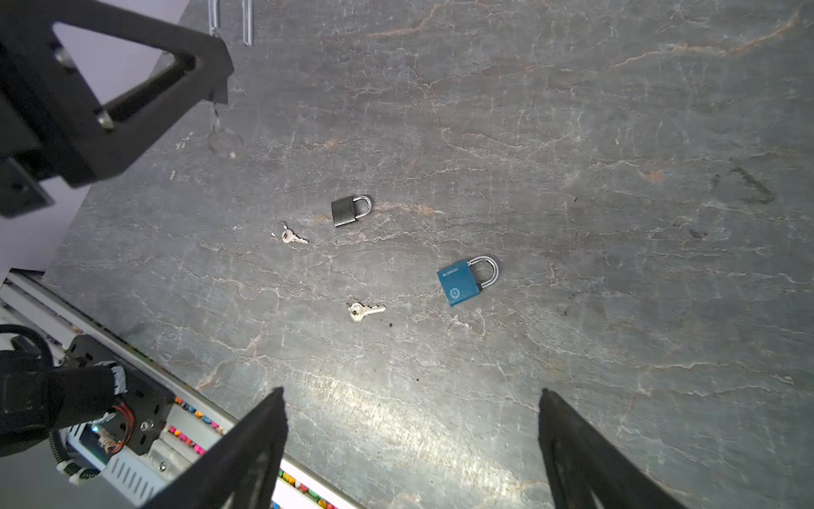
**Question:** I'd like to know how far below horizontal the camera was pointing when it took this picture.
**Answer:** 72°.

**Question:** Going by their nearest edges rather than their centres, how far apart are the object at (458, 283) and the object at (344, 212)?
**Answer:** 11.5 centimeters.

